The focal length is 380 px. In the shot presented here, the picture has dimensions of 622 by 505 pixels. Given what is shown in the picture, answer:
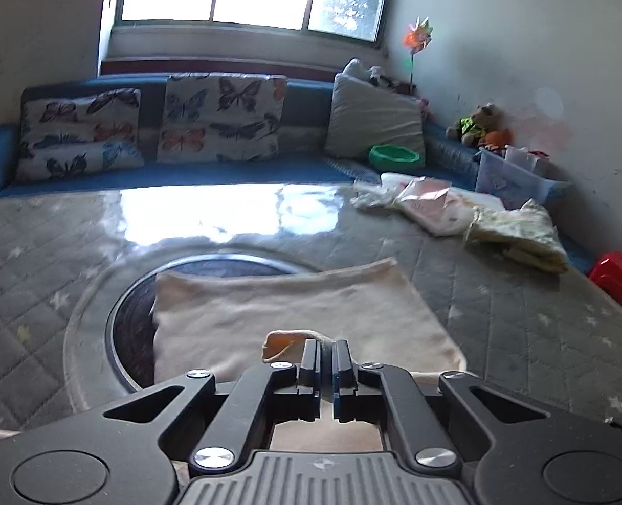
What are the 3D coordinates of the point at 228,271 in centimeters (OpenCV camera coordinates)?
(-9.5, 2.1, 43.3)

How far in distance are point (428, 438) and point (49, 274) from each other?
0.440m

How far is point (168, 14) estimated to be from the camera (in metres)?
2.097

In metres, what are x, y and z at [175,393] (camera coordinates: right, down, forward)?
(-0.035, 0.036, 0.089)

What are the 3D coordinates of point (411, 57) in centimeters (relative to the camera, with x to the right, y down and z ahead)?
(67.2, -133.2, 228.9)

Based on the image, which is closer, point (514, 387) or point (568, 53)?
point (514, 387)

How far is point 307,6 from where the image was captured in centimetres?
240.2

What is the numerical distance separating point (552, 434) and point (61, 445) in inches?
3.83

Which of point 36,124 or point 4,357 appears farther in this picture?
point 36,124

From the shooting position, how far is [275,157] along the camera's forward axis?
1834 mm

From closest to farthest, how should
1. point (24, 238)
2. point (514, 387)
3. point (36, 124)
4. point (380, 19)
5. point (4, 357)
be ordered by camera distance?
point (4, 357) → point (514, 387) → point (24, 238) → point (36, 124) → point (380, 19)

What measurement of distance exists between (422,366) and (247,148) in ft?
5.299

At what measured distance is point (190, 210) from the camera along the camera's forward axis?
0.547m

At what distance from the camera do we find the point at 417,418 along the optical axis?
0.244ft

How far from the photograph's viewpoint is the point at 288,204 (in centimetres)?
60.9

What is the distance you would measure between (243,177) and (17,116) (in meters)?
1.264

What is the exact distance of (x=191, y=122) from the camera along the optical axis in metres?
1.662

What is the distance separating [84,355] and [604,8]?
2162 millimetres

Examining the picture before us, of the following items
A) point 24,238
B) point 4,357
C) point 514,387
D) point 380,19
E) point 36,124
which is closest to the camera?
point 4,357

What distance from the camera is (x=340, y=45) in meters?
2.546

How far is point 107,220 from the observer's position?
48.5cm

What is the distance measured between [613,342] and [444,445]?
20.78 inches

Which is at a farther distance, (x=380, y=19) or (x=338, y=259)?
(x=380, y=19)
